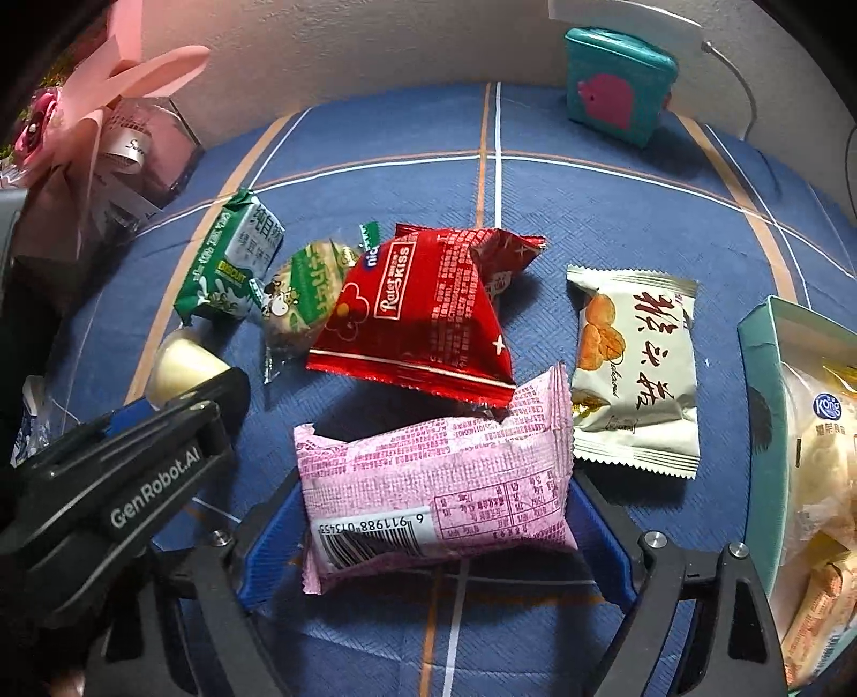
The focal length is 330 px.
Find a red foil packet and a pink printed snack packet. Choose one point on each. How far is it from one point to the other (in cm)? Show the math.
Red foil packet: at (423, 316), depth ≈ 9.8 cm
Pink printed snack packet: at (434, 493), depth ≈ 8.7 cm
Gap in the image plane ≈ 5.0 cm
Depth gap = 9.8 - 8.7 = 1.1 cm
Distance = sqrt(gap in the image plane^2 + depth gap^2) = sqrt(5.0^2 + 1.1^2) = 5.1 cm
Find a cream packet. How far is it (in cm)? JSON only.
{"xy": [637, 370], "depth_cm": 10.5}
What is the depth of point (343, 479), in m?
0.09
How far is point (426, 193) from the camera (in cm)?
16.9
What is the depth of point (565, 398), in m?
0.09
